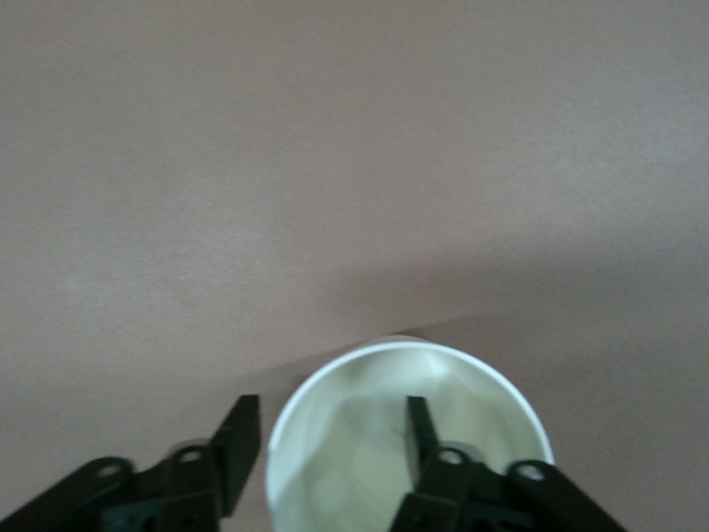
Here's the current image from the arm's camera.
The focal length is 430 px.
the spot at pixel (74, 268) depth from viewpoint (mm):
200
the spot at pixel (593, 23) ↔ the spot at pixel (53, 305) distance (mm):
286
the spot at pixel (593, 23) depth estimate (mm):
199
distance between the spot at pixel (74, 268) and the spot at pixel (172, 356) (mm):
62
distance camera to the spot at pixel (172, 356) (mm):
199
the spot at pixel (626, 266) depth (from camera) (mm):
197
